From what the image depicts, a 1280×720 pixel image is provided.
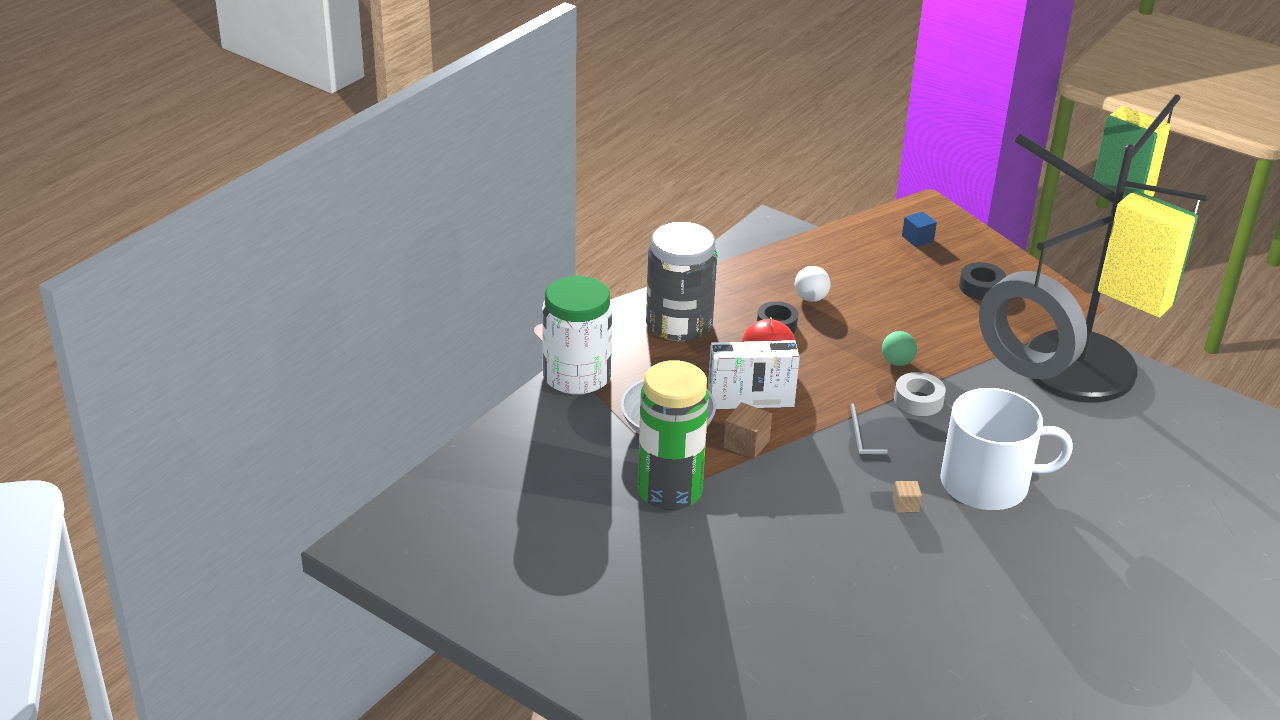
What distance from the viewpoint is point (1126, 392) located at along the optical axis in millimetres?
1895

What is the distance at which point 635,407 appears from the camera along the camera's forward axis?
6.014ft

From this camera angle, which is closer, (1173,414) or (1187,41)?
(1173,414)

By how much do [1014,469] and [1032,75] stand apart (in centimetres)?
155.4

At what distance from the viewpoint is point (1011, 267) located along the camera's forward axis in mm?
2098

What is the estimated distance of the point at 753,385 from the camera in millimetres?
1840

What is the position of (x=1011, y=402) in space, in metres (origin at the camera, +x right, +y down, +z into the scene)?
(0.387, 0.044, 1.757)

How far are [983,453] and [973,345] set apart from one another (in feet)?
0.963

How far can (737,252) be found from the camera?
6.923 feet

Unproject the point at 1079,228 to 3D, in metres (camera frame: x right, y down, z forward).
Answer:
(0.455, -0.136, 1.743)

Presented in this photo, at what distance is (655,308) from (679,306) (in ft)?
0.107

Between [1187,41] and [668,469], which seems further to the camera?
[1187,41]

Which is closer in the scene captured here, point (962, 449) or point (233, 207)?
point (962, 449)

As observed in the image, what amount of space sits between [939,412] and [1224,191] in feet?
7.131

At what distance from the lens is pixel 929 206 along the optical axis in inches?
86.94

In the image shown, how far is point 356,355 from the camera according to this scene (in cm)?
214.5

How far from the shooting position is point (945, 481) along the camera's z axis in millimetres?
1758

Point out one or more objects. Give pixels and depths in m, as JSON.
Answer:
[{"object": "box", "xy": [753, 373], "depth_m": 1.830}]
